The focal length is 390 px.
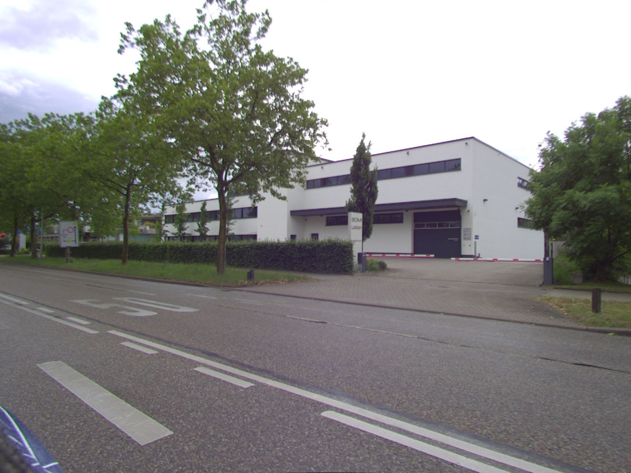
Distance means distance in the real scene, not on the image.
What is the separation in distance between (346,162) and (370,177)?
1523cm

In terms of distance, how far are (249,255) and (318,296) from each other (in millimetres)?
12147

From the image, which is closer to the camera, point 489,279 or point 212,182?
point 489,279

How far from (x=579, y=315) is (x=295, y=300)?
752 cm

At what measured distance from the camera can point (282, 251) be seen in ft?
73.9

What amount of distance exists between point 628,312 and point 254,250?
63.1 ft

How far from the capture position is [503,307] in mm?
10153

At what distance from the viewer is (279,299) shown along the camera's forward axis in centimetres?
1261

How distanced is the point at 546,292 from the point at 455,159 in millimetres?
19872

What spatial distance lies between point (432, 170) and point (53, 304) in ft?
91.3

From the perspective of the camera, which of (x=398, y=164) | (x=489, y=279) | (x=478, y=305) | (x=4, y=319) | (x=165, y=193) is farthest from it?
(x=398, y=164)

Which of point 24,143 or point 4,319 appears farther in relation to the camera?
point 24,143

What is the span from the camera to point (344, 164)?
3827 cm

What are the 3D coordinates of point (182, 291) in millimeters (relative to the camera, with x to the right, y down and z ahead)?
(-5039, 2041, 15137)

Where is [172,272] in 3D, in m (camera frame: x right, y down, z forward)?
(-7.63, 1.86, 21.35)

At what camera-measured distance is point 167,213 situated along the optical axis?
63.4 meters

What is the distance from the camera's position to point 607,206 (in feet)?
38.2

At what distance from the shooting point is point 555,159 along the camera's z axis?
1599cm

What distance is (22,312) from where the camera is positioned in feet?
29.2

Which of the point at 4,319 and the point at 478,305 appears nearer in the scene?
the point at 4,319

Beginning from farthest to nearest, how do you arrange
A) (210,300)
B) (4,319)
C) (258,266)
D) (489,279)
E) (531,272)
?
1. (258,266)
2. (531,272)
3. (489,279)
4. (210,300)
5. (4,319)

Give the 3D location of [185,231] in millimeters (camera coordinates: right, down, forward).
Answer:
(-18631, -656, 57065)

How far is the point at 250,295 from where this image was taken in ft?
45.2
